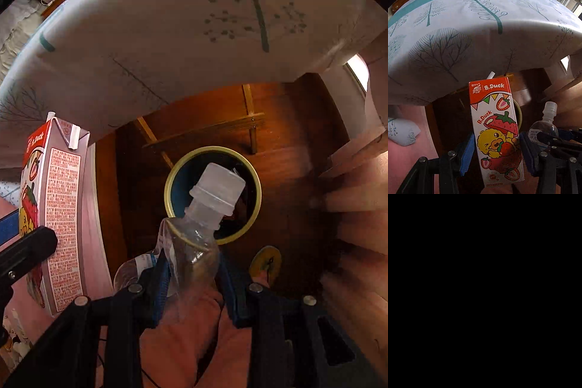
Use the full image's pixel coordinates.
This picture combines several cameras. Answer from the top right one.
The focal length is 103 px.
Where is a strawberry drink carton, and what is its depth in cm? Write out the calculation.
Pixel: (496, 128)
Opposite edges: (474, 135), (518, 128)
Size in pixels = √((518 - 474)² + (135 - 128)²) = 45 px
Actual size ≈ 5.0 cm
Depth = focal length × actual size / size in pixels = 103 × 5.0 / 45 = 11.4 cm
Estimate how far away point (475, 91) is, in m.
0.121
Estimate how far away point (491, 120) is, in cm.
11.4
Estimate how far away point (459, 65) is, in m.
0.143
